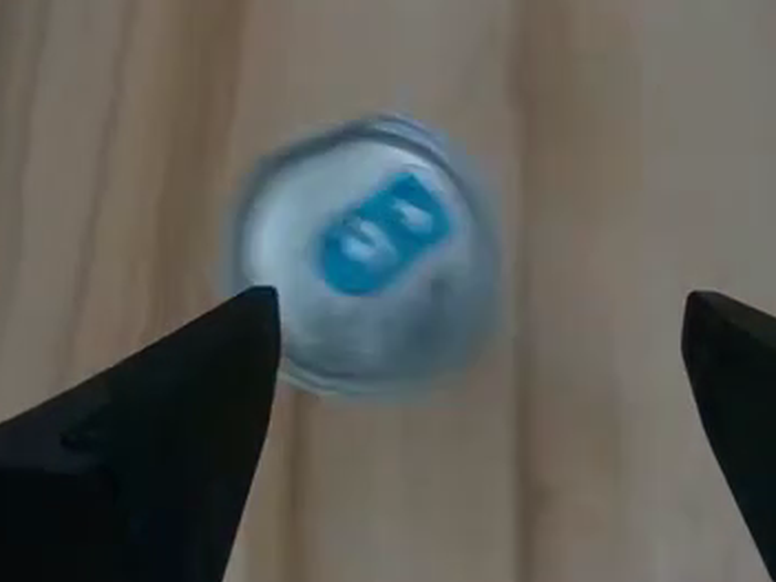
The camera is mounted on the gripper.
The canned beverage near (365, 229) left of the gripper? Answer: yes
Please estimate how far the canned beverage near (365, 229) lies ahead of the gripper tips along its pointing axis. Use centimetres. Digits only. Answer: 2.5
